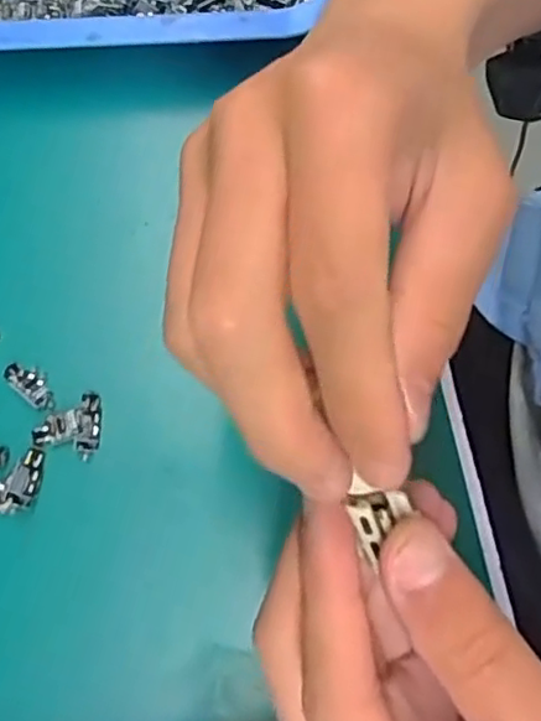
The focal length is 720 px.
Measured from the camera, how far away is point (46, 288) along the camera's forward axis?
37.8cm

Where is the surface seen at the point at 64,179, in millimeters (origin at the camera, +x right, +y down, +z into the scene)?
(-114, -100, 382)

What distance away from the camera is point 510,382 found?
0.483m

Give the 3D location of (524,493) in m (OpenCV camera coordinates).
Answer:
(0.144, 0.067, 0.467)

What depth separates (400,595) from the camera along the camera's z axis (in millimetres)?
191

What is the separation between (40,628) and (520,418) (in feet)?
0.959

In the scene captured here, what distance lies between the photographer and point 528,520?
0.463 metres

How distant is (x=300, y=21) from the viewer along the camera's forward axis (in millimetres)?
331

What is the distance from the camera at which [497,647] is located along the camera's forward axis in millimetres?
186

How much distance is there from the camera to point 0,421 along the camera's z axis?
0.330m

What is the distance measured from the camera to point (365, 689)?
0.623 ft

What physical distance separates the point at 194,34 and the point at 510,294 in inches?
10.94

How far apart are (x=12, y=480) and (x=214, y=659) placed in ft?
0.347

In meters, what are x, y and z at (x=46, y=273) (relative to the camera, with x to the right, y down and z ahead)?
(-0.120, -0.048, 0.379)

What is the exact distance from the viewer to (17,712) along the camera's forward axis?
1.049ft
